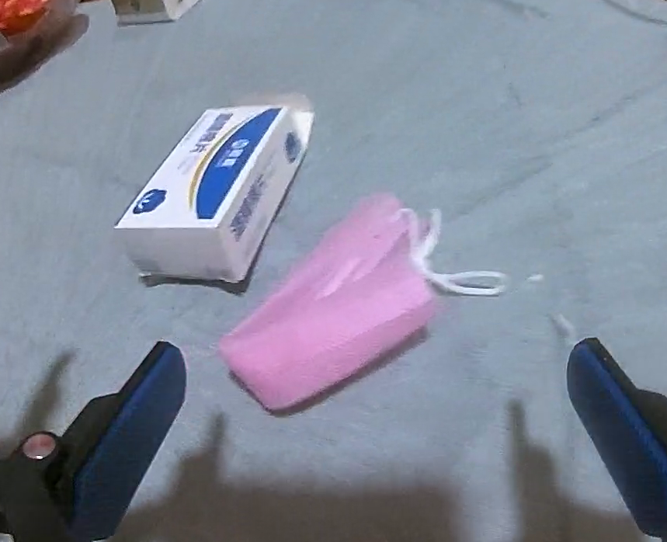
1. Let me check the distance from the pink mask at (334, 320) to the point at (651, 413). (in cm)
My estimate is 10.6cm.
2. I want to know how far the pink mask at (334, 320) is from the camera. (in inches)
Close to 6.3in.
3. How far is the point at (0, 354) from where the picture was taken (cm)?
Depth: 21.3cm.
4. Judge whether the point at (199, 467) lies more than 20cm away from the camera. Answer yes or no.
no
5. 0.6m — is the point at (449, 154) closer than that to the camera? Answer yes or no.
yes
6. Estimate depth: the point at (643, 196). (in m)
It's roughly 0.197m from the lens.
